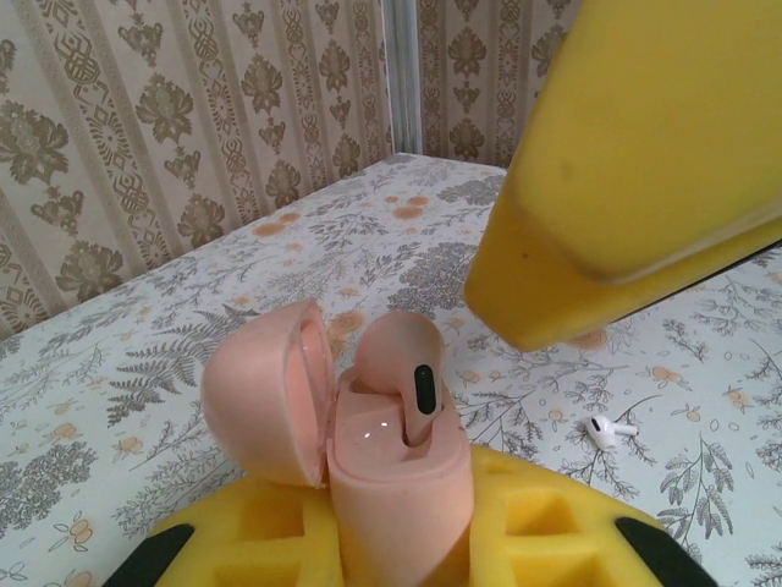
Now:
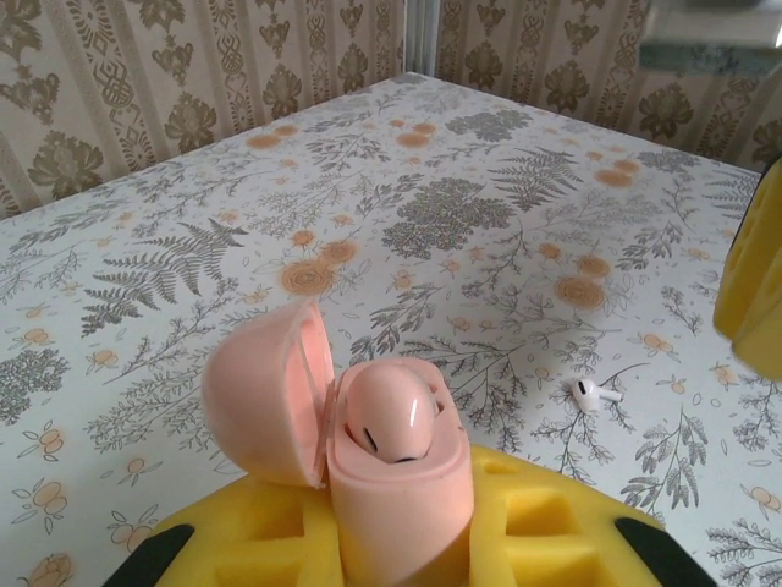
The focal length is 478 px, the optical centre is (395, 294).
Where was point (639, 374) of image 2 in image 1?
[652, 407]
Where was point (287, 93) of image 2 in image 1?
[288, 184]
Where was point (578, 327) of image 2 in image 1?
[586, 367]
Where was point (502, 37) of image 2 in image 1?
[480, 112]
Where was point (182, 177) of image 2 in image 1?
[196, 270]
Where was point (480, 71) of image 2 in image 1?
[464, 144]
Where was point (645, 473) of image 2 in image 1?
[673, 505]
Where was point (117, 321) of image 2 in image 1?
[141, 408]
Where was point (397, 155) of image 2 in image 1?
[395, 228]
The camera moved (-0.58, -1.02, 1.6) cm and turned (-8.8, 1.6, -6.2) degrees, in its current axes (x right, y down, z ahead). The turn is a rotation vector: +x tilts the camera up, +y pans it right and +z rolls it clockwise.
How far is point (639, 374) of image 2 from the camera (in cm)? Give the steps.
Same point in image 1: (652, 407)
Lens distortion: small
Corrected for the turn = (652, 407) rotated by (8.8, -1.6, 6.2) degrees = (619, 356)
Shift in x = 619 - 639 = -20 px
Pixels from centre = 619 - 395 = 224 px
Depth = (focal length * move right - pixels from centre * move ahead) / shift = (478 * (-0.58) - 224 * 1.6) / (-20) = (-277.24 - 358.4) / (-20) = -635.64 / (-20) = 31.8 cm
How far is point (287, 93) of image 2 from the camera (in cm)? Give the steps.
Same point in image 1: (288, 184)
Lens distortion: small
Corrected for the turn = (288, 184) rotated by (8.8, -1.6, 6.2) degrees = (285, 90)
Shift in y = 90 - 93 = -3 px, too small to triangulate
Depth: about 64.6 cm
